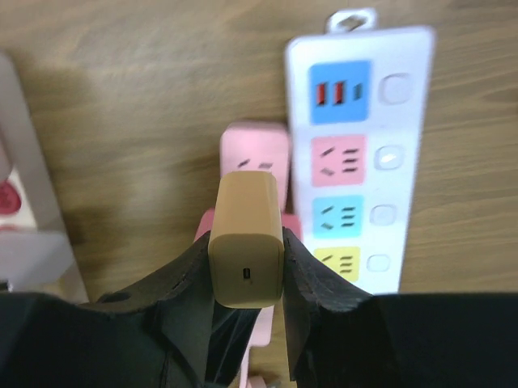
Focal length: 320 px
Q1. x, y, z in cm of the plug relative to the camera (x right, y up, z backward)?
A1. (-0.5, -1.3, -10.9)

